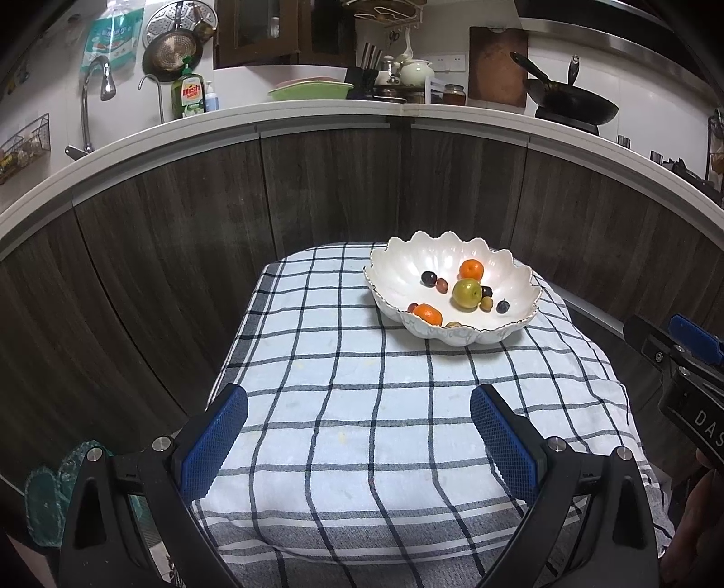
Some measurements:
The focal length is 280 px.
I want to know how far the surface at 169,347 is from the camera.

The surface at 169,347 sits about 52.2 centimeters away.

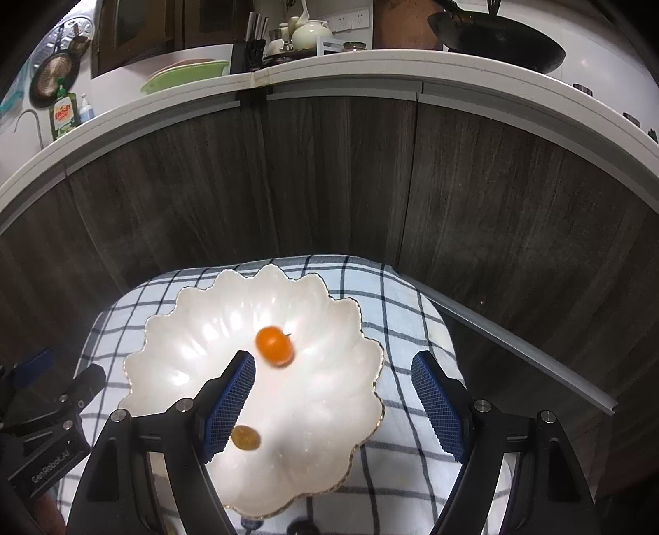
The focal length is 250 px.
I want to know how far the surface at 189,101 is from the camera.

The surface at 189,101 sits about 33.2 centimeters away.

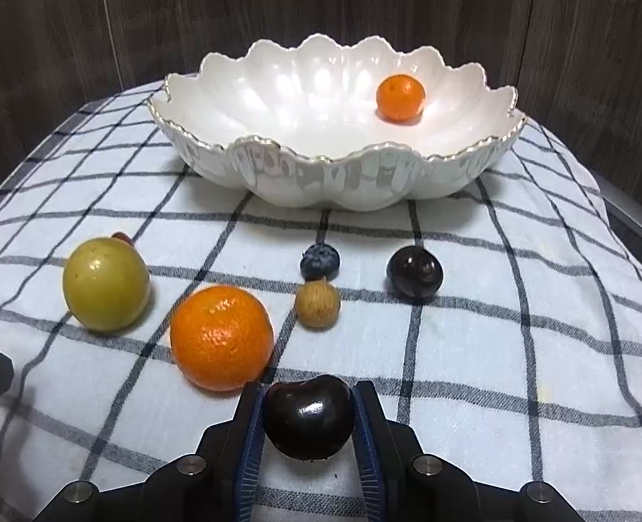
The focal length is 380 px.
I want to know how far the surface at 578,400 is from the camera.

The surface at 578,400 sits about 14.6 centimeters away.

